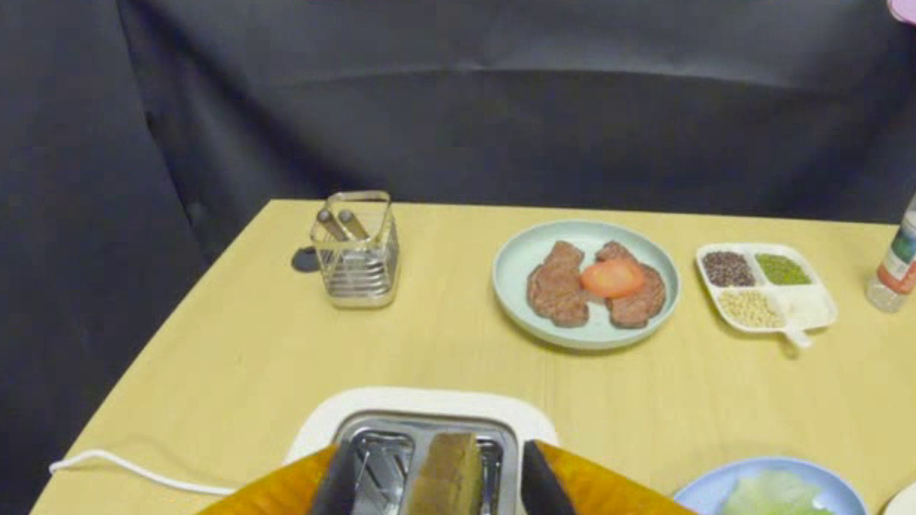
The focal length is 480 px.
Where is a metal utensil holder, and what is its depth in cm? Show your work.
Position in the image: (358, 250)
Edges: (315, 253), (398, 247)
Size in pixels = √((398 − 315)² + (253 − 247)²) = 83 px
Real size ≈ 8.2 cm
Distance = focal length × real size / size in pixels = 480 × 8.2 / 83 = 47.4 cm
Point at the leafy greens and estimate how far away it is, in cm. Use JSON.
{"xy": [790, 505], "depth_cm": 22.4}
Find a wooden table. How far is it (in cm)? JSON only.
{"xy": [229, 364], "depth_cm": 42.2}
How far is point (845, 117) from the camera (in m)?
0.587
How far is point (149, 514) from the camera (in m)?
0.265
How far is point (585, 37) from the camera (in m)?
0.619
